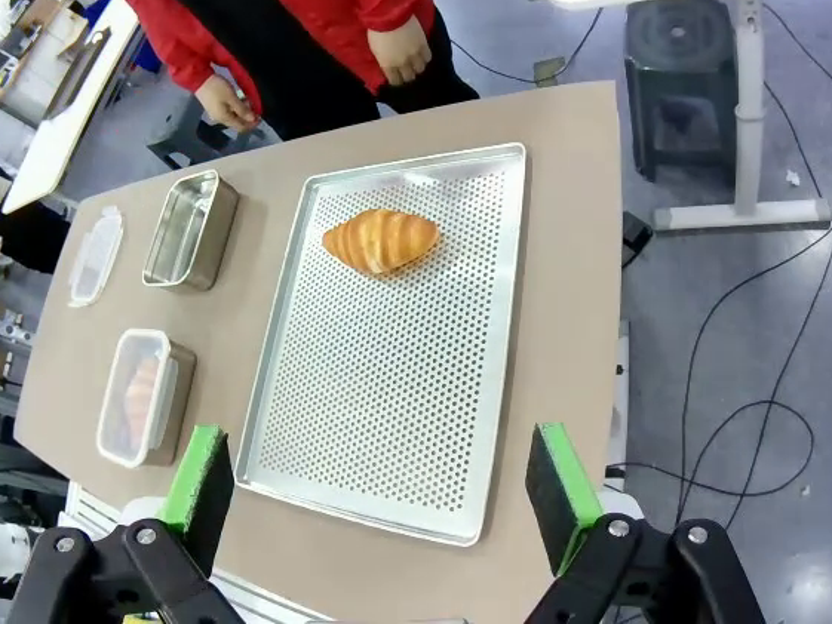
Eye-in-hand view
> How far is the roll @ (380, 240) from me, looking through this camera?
~0.562 m.
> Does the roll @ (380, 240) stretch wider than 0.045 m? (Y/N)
Y.
